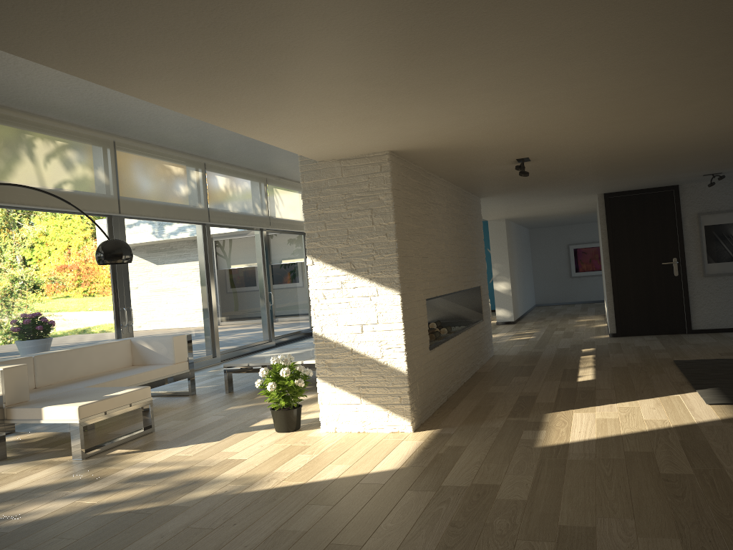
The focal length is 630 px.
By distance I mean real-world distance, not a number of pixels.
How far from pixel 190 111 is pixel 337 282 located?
184 centimetres

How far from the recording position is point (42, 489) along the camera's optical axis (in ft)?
12.3

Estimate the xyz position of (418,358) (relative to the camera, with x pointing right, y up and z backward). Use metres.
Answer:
(0.38, -0.67, -4.65)

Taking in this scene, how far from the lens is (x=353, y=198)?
4.49 m

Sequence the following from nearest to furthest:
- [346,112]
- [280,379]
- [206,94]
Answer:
[206,94]
[346,112]
[280,379]

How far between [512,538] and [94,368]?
15.9 ft

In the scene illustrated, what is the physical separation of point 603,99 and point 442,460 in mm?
2220

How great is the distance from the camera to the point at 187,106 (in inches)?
116

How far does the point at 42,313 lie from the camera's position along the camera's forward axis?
257 inches

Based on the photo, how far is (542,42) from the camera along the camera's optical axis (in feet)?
8.18

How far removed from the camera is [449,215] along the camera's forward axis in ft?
19.9

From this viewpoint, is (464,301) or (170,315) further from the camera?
(170,315)

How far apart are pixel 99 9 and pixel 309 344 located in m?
9.43

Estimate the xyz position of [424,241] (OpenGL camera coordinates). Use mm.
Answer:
(468, 202, -5096)

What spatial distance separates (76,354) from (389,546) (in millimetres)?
4417

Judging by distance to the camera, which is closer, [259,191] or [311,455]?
[311,455]

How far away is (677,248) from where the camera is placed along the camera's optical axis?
8339 millimetres

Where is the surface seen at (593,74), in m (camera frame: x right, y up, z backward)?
(1.07, 0.90, -2.99)

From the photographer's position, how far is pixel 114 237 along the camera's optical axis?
24.7ft

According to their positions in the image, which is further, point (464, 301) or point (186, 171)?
point (186, 171)

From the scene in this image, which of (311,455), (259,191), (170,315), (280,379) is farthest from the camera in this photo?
(259,191)

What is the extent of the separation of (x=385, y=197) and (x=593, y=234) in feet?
40.4

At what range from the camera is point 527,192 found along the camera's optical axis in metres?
7.68
